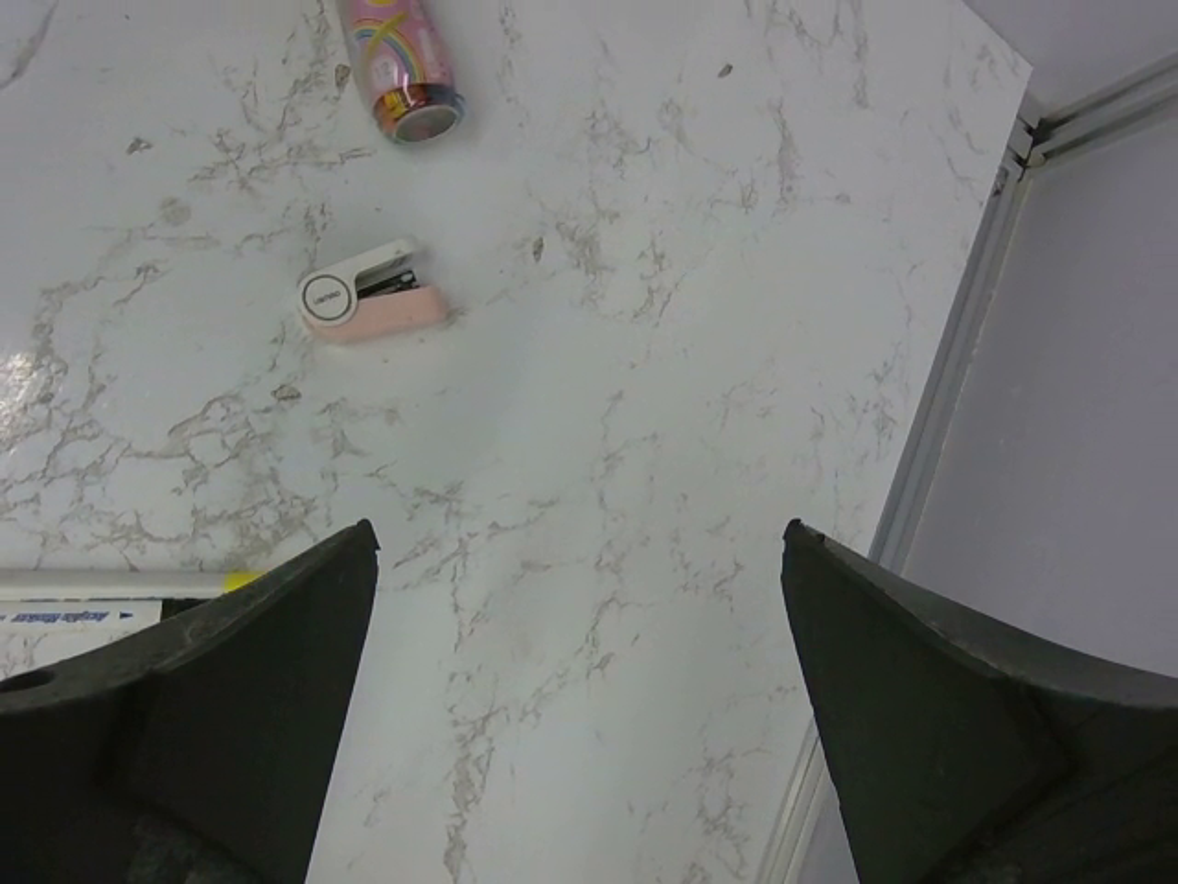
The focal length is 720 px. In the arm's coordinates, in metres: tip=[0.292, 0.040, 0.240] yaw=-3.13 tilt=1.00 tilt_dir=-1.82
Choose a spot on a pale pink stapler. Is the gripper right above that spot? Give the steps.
Pale pink stapler: at (370, 295)
Where the gripper would land: (415, 524)
Offset right in the picture ≈ -0.026 m
Offset up in the picture ≈ 0.107 m
Picture right, in the arm's axes = (cos(yaw), sin(yaw)) = (cos(-3.13), sin(-3.13)) = (-1.000, -0.012)
Picture up, in the arm's axes = (-sin(yaw), cos(yaw)) = (0.012, -1.000)
Move = offset right × picture right + offset up × picture up = -0.026 × (-1.000, -0.012) + 0.107 × (0.012, -1.000) = (0.027, -0.107) m
Target = tip + move = (0.292, 0.040) + (0.027, -0.107) = (0.319, -0.067) m
Distance to move = √(0.027² + (-0.107)²) = 0.110 m
Lined up (within 0.02 m)? 0.110 ≥ 0.02, so no
